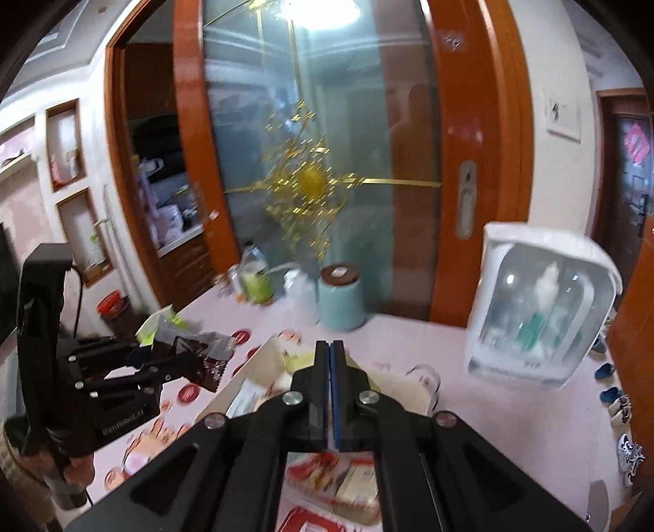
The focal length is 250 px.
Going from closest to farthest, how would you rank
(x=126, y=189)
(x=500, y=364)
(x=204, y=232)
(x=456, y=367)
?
(x=500, y=364)
(x=456, y=367)
(x=204, y=232)
(x=126, y=189)

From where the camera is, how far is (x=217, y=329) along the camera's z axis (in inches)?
25.12

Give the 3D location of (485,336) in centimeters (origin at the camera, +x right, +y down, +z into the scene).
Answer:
(26.3, 9.1, 35.0)

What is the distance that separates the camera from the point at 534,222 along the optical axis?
1.165ft

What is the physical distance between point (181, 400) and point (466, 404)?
22.85 inches

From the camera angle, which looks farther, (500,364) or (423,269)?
(423,269)

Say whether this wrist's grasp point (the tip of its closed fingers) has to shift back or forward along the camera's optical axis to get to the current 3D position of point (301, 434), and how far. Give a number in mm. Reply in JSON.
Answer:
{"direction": "back", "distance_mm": 59}

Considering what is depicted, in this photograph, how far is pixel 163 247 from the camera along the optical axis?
126.4 cm

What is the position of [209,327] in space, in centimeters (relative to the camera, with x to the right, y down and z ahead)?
(-33.7, 12.9, 64.9)

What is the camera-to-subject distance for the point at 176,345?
18.1cm

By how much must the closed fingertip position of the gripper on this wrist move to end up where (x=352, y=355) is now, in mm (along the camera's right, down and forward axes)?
(54, 124, 395)

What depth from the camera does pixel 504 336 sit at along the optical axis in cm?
34.4

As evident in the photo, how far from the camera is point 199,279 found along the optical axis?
157.7 cm

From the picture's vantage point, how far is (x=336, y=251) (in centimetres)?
64.1

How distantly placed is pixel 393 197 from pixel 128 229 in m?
1.375

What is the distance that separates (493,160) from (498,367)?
0.375m

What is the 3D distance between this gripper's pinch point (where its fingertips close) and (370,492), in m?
0.264

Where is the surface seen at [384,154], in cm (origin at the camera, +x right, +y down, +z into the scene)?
(11.9, -26.9, 46.8)

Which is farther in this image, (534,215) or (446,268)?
(446,268)

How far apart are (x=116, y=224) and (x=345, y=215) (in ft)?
4.852

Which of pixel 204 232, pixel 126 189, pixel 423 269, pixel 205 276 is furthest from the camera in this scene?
pixel 205 276

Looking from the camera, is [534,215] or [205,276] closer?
[534,215]

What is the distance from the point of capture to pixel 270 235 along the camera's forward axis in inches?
28.21

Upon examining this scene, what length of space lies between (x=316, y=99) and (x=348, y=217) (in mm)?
293

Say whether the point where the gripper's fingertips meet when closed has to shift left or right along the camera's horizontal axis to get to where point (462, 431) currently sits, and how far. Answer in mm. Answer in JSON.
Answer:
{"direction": "right", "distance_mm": 41}

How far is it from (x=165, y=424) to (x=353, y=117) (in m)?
0.758

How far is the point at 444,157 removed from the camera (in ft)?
1.322
